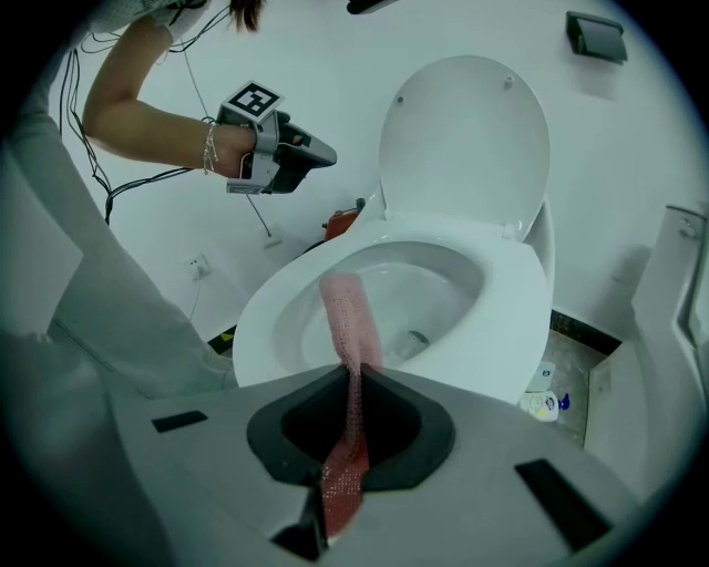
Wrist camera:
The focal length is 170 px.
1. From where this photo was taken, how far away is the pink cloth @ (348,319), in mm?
114 mm
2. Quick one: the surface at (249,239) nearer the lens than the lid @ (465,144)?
no
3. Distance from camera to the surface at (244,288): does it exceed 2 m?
no
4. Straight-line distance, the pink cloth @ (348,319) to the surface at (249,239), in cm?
74.5 cm
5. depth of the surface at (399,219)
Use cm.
38.0 cm
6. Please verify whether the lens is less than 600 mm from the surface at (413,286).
yes
